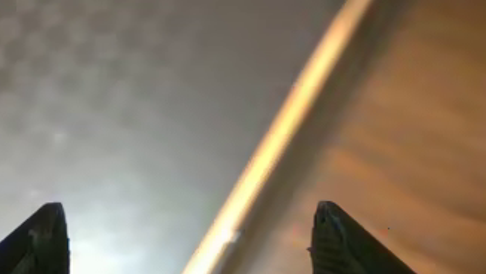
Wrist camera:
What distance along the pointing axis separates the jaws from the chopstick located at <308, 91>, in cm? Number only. 13.5
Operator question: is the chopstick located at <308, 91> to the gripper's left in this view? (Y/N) N
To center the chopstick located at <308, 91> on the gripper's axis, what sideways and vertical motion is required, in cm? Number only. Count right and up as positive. 5.4, -3.6
